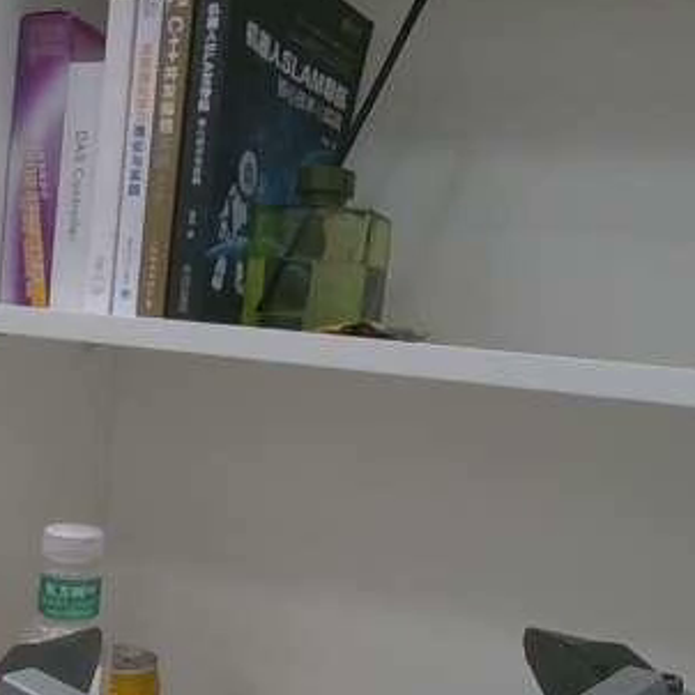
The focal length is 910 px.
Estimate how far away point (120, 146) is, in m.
0.598
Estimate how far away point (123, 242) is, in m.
0.600
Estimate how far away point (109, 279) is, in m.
0.605
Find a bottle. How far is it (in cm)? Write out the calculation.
Position in the image: (318, 254)
Endpoints: (250, 242), (390, 253)
Apparent size = sqrt((390 - 250)^2 + (253 - 242)^2) = 140 px
Real size: about 9.7 cm
Depth = focal length * real size / apparent size = 910 * 9.7 / 140 = 63.0 cm
